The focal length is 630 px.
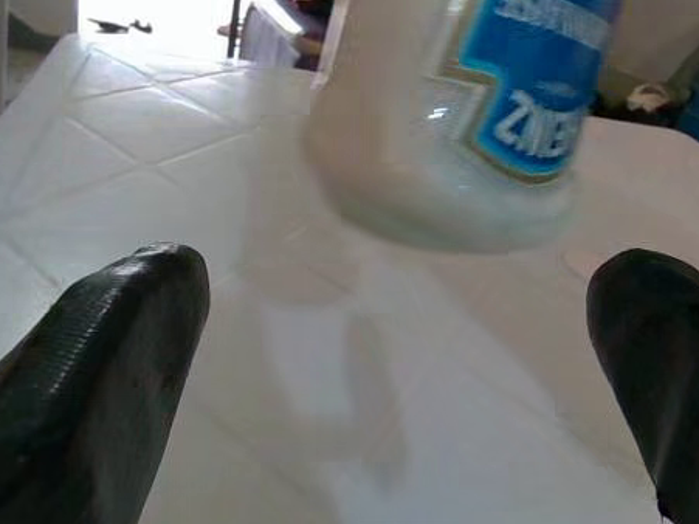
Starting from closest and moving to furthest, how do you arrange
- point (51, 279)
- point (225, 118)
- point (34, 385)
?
point (34, 385)
point (51, 279)
point (225, 118)

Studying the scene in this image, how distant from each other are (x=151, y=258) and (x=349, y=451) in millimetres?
170

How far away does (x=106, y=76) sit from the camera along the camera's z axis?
0.518 meters

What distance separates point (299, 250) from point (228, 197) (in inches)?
2.62

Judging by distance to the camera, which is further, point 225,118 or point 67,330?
point 225,118

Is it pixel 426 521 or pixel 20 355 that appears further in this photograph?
pixel 426 521

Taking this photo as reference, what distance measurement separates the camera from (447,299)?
347mm

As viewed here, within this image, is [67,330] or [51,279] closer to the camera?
[67,330]

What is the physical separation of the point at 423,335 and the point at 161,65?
396 millimetres

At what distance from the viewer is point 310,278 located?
0.334 metres

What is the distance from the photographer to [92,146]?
407 millimetres

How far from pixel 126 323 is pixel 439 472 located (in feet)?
0.637

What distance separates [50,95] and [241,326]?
0.288 metres

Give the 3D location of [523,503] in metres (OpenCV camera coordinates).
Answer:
(0.066, 0.091, 0.239)

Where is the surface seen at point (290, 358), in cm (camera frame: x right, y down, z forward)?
(-2.5, 4.2, 27.7)

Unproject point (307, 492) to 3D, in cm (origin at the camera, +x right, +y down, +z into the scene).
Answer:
(-1.4, 8.0, 22.2)

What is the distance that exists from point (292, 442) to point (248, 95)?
397mm

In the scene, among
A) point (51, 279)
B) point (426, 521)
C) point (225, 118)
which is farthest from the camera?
point (225, 118)

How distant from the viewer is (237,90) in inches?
22.21

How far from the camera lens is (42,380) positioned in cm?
6.4

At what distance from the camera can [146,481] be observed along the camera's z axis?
3.21 inches

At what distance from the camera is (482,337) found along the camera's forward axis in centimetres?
32.4

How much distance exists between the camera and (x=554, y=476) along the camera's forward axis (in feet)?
0.832
